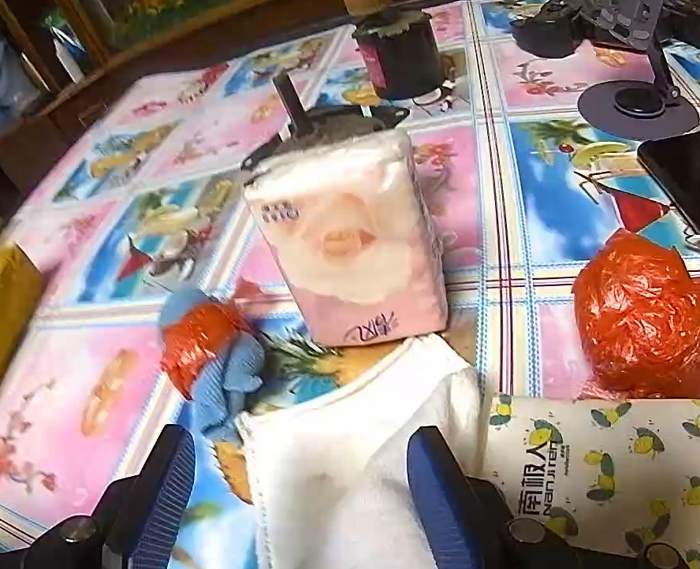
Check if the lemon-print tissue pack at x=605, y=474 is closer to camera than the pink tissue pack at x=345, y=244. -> yes
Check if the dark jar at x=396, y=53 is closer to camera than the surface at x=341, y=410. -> no
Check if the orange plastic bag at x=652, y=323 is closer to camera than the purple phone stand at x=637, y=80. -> yes
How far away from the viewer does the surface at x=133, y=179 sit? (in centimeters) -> about 41.7 cm
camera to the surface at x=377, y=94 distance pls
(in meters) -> about 0.363 m
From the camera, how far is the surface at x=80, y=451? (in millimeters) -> about 203 mm
